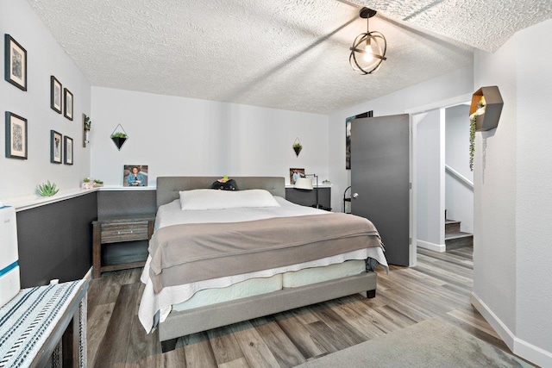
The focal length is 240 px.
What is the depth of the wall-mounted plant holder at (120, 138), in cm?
355.8
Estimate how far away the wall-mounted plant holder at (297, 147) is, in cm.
481.2
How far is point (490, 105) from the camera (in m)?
1.958
